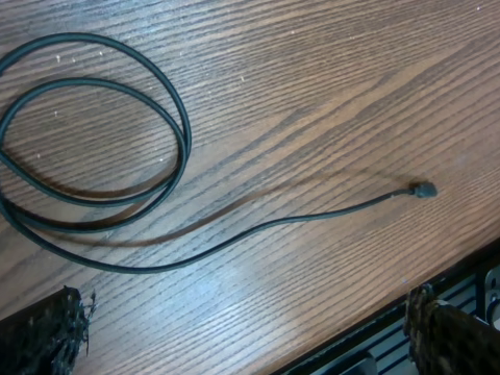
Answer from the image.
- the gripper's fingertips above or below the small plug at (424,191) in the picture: Below.
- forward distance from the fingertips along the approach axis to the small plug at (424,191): 18.0 centimetres.
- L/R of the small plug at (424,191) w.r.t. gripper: Right.
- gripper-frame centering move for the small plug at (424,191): Right 14.4 centimetres and down 5.3 centimetres.
